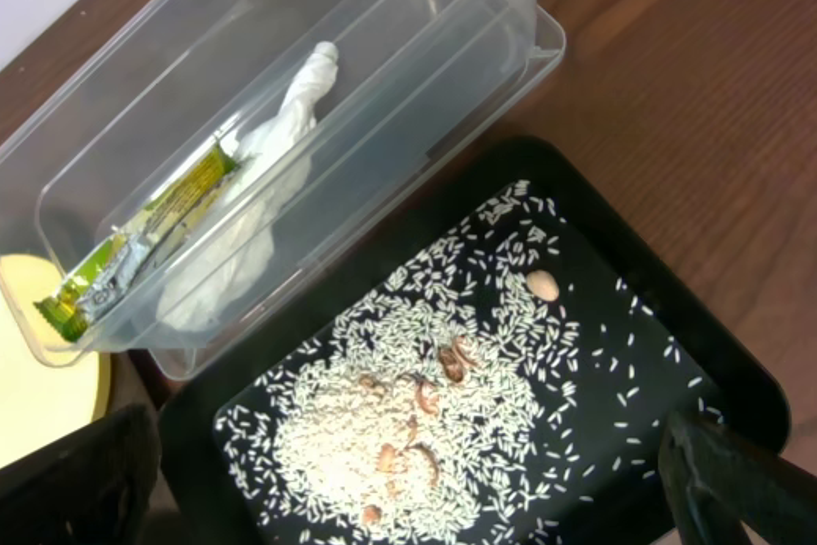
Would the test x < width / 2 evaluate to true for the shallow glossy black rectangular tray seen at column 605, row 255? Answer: no
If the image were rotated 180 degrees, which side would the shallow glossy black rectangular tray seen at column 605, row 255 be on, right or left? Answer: left
